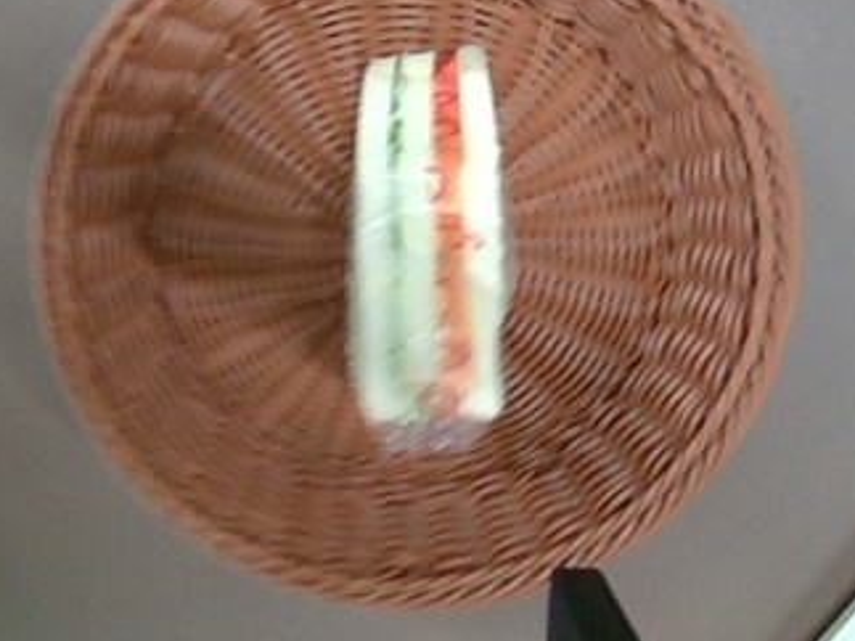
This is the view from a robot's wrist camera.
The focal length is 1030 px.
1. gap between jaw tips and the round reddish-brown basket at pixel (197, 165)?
28.7 cm from the fingertips.
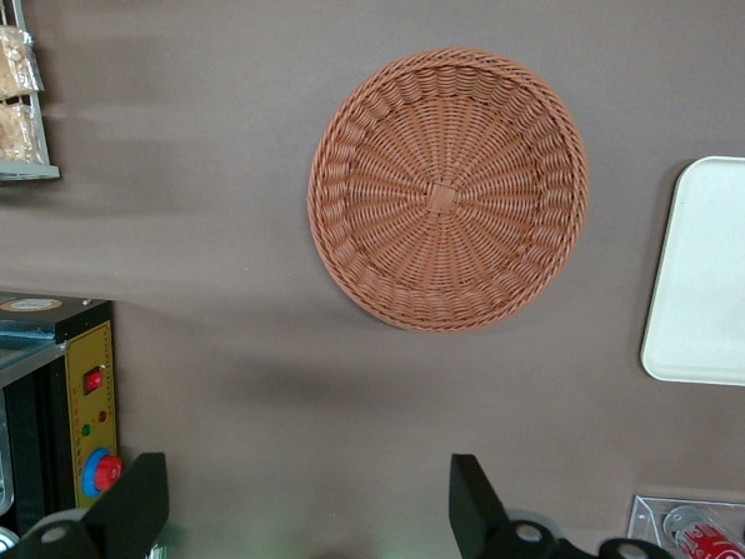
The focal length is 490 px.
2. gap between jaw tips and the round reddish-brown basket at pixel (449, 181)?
44.8 cm from the fingertips.
